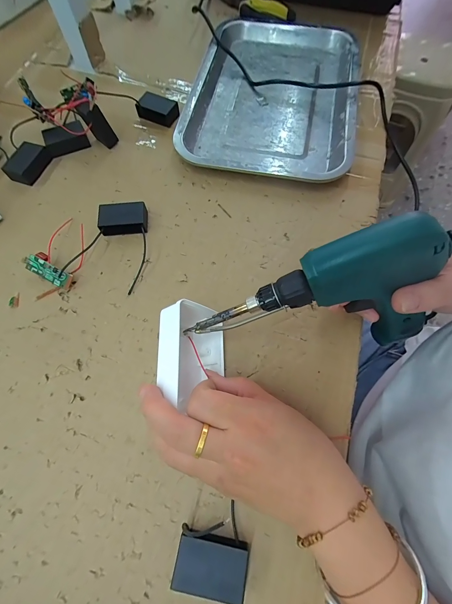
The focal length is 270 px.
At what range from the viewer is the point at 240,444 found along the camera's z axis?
0.15m

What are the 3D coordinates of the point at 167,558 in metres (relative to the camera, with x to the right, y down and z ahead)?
(-0.042, 0.184, 0.189)

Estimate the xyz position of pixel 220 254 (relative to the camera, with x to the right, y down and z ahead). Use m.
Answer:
(-0.006, -0.050, 0.285)

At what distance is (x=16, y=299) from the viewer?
266 mm

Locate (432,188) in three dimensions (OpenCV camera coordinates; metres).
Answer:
(1.087, -0.598, 1.426)

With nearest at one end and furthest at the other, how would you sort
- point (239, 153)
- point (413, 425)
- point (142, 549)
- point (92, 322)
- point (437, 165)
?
point (142, 549)
point (413, 425)
point (92, 322)
point (239, 153)
point (437, 165)

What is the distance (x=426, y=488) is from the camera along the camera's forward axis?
0.17m

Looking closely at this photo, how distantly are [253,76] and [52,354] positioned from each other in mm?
446

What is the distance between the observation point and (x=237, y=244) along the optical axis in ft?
0.95

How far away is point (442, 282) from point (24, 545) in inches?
13.78

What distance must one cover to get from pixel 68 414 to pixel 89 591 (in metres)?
0.12

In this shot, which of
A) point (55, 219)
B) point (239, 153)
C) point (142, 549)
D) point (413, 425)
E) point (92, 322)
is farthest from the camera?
point (239, 153)

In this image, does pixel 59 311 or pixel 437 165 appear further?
pixel 437 165

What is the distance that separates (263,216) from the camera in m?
0.30

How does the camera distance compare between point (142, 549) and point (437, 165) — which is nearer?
point (142, 549)

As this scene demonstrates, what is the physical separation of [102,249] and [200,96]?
0.25m

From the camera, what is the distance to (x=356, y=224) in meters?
0.30

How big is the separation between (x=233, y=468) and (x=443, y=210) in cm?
173.1

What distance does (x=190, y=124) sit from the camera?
341mm

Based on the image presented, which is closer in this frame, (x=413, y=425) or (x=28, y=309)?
(x=413, y=425)

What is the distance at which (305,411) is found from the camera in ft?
0.74

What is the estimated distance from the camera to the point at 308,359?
24.2 cm

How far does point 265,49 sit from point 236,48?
1.72 inches
